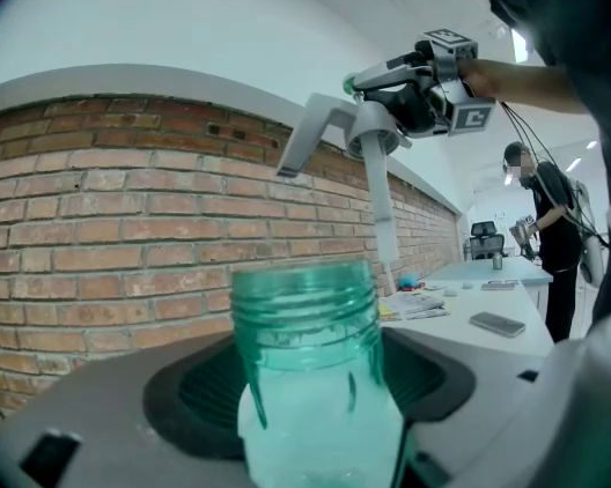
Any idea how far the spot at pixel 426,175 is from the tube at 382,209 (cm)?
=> Somewhere around 118.9 cm.
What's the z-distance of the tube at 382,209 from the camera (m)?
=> 0.173 m, roughly.
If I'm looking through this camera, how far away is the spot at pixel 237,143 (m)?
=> 0.457 m or so.
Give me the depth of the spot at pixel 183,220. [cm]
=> Depth: 36.4 cm.
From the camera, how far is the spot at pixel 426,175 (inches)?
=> 39.1 in from the camera.
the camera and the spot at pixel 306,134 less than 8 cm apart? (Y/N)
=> N
